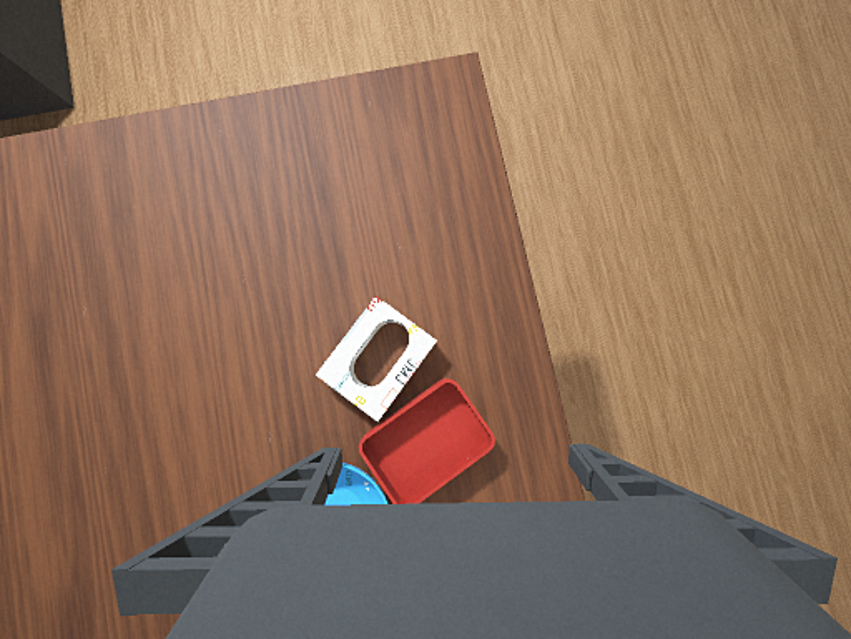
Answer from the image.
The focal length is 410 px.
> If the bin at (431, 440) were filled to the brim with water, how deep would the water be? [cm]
2.8 centimetres
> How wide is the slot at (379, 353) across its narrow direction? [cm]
4.1 centimetres
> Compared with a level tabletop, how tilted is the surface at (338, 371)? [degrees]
0 degrees
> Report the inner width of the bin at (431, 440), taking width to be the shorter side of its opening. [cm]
8.1 centimetres
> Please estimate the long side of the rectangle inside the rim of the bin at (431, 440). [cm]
11.9 centimetres
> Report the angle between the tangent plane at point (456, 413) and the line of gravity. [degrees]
90 degrees
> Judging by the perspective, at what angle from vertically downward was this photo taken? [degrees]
6 degrees
